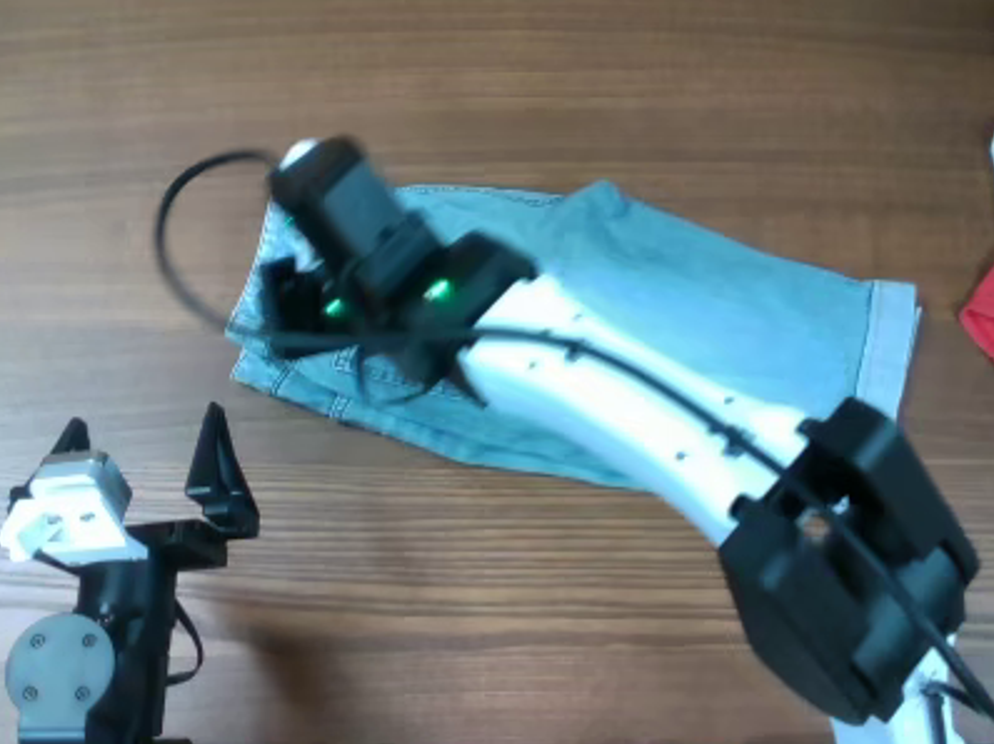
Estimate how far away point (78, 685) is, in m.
0.587
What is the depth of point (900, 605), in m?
0.490
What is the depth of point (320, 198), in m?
0.601
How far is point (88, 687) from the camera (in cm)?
58.6
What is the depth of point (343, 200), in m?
0.607
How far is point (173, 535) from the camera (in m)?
0.679
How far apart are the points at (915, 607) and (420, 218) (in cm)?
32.2
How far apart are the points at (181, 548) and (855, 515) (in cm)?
39.5
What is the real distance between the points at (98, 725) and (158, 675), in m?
0.080
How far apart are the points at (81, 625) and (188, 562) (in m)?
0.128
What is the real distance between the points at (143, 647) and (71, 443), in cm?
15.7
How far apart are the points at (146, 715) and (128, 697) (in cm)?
4.2
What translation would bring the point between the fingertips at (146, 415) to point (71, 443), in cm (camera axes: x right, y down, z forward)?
-4.8, 1.8, -0.5
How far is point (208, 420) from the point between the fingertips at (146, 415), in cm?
5.4
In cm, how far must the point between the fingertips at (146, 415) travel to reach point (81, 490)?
6.7
